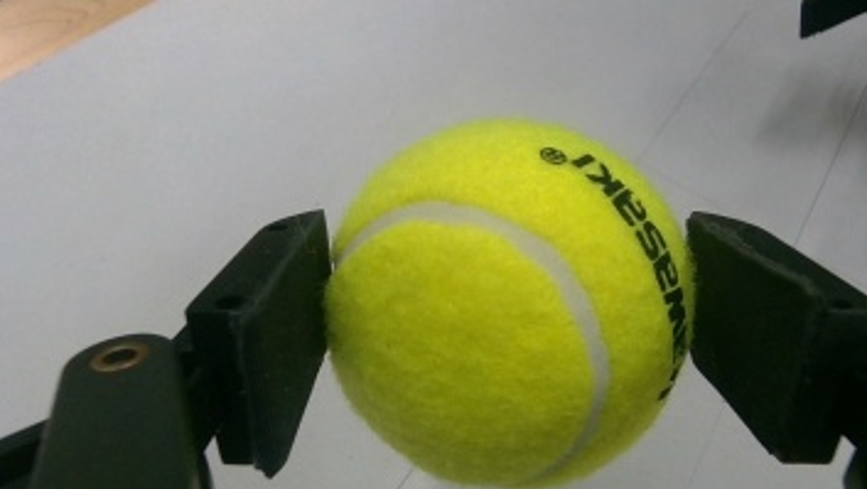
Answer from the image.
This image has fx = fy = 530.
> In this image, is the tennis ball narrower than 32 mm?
No.
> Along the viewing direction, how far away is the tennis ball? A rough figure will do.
82 mm.
